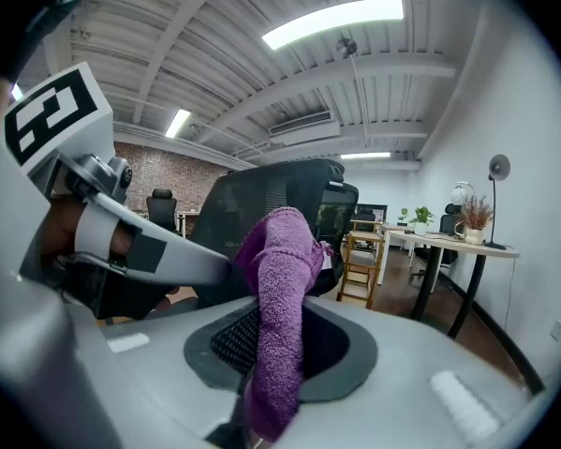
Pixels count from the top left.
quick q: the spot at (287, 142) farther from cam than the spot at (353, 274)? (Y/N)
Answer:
Y.
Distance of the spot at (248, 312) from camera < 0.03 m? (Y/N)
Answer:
N.
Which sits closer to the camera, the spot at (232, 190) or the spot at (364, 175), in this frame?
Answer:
spot at (232, 190)
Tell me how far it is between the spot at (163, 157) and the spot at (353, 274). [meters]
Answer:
4.83
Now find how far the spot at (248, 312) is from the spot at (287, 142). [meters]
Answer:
3.80
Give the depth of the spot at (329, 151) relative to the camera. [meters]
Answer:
4.12
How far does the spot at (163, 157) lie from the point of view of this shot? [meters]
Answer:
2.91
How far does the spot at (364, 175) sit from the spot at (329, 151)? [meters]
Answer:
1.38
